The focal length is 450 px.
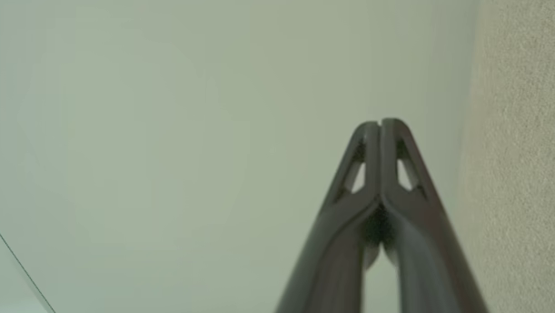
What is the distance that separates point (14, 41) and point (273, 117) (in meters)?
0.430

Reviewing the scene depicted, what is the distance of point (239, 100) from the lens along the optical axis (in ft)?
2.669

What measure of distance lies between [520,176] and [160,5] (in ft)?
1.962

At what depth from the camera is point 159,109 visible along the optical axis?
0.844 metres

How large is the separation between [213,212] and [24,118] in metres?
0.380

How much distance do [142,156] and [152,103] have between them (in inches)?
5.05

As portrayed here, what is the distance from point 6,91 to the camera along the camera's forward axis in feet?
2.762

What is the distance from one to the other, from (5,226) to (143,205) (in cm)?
29.1

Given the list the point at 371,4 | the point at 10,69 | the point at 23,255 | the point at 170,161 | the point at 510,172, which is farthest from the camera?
the point at 23,255

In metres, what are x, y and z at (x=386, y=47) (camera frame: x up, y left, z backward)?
(0.179, -0.178, -0.714)

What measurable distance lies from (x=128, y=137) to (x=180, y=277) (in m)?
0.396

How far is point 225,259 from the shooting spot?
108.3cm

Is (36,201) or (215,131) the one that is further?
(36,201)

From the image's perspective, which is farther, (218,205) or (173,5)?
(218,205)

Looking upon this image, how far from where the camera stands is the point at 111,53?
0.780m

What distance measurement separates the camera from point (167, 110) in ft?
2.762

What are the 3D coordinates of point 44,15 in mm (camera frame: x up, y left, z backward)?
(222, 359, -747)

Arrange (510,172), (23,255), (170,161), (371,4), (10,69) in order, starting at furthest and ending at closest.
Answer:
(23,255), (170,161), (10,69), (371,4), (510,172)

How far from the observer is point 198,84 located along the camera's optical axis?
800mm

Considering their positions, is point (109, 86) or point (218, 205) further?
point (218, 205)

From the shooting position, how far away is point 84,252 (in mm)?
1092

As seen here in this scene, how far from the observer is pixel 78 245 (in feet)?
3.545

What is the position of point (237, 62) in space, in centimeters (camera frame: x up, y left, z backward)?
(15.8, 6.6, -76.6)
